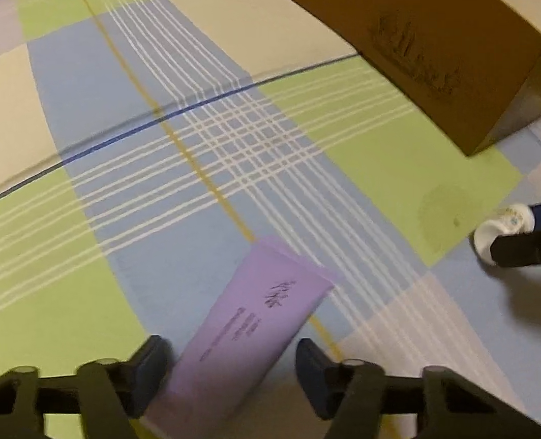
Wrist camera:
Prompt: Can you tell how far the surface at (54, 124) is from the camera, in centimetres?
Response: around 22.3 centimetres

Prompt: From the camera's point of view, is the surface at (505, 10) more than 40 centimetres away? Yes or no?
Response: no

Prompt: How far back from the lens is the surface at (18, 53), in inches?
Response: around 10.4 inches

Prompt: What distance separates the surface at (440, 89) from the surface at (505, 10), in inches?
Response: around 3.5 inches

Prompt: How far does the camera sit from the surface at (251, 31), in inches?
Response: around 12.1 inches

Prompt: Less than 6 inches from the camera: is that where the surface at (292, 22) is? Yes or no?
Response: no

